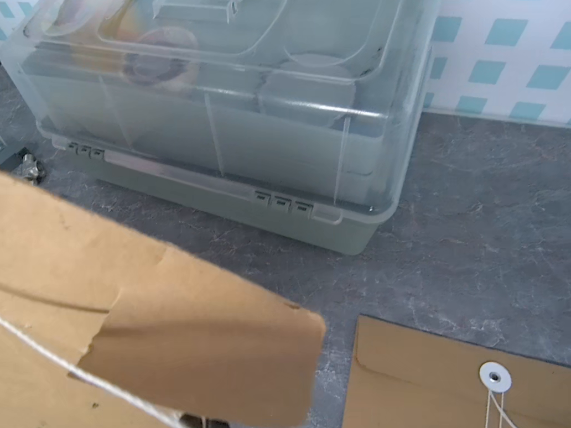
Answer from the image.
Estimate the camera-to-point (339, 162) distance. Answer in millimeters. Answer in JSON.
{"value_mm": 321}
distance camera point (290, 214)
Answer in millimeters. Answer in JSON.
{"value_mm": 387}
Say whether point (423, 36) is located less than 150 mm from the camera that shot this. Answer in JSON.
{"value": false}
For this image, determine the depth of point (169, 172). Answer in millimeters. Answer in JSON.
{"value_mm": 419}
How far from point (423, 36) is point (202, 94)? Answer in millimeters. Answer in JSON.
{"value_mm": 173}
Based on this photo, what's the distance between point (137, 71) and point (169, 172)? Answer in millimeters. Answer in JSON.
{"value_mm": 109}
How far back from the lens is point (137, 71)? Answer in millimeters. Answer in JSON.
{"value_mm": 358}
